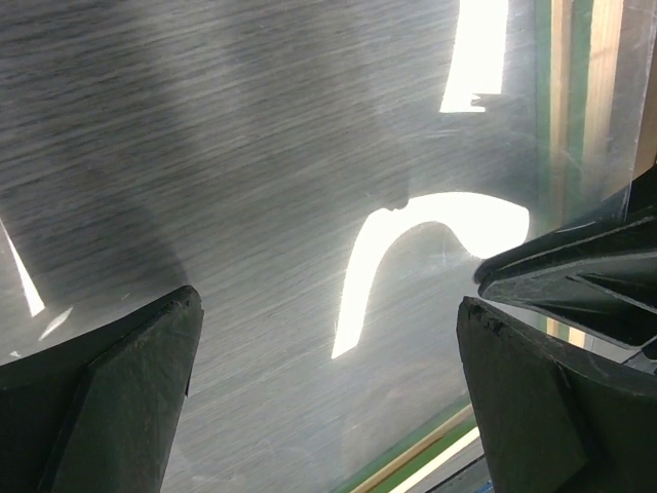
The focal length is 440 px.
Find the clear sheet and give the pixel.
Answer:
(262, 154)

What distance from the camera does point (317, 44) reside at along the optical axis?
13.2cm

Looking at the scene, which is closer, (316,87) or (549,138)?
(316,87)

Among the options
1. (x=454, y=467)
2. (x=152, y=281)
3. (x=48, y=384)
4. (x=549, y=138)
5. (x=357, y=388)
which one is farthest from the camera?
(x=454, y=467)

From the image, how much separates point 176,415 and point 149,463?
0.79 inches

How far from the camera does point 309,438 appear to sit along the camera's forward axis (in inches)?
9.36

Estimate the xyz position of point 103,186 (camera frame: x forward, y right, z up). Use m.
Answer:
(0.125, -0.063, 0.017)

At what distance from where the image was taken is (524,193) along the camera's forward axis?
0.697 ft

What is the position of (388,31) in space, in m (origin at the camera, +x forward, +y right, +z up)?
(0.139, 0.019, 0.068)

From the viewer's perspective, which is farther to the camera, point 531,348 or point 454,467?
point 454,467

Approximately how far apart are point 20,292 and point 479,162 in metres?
0.173

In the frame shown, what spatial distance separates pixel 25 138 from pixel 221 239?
62 millimetres

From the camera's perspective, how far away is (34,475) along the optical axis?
0.226 ft

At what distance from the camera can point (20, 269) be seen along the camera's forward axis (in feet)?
0.416

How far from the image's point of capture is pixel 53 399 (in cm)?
7.3

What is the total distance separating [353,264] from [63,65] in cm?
12.0

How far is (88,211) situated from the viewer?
127mm

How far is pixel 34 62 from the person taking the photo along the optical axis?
0.341 ft
